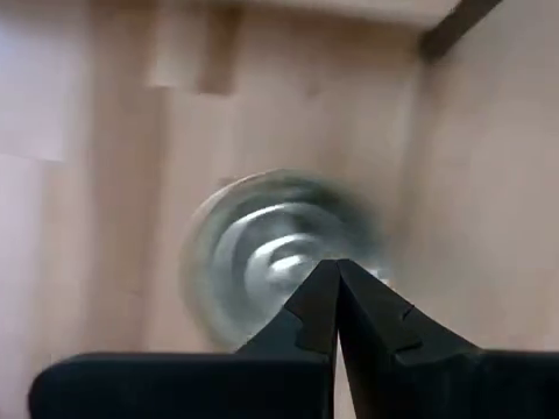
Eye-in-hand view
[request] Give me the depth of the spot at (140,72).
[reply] about 0.194 metres
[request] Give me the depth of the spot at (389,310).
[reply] about 0.071 metres
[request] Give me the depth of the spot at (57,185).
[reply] about 0.210 metres
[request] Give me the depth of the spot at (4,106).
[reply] about 0.208 metres
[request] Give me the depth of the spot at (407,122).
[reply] about 0.177 metres
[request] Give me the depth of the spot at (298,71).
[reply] about 0.182 metres
